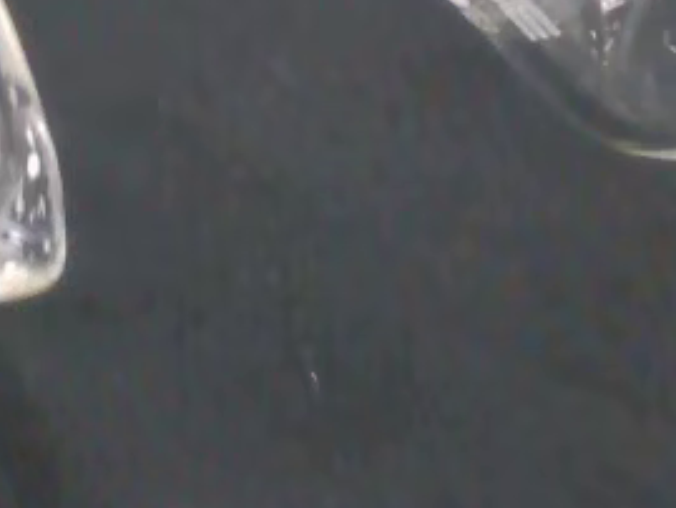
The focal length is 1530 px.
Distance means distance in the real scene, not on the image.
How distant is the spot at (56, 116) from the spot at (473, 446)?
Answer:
9.9 cm.
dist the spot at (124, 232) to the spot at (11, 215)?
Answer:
11.0 cm.
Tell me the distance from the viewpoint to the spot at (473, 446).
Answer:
27.6 cm.
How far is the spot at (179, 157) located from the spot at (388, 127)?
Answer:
4.4 cm.
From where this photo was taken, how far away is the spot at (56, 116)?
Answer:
28.8 cm.
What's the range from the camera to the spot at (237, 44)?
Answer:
30.8 cm.
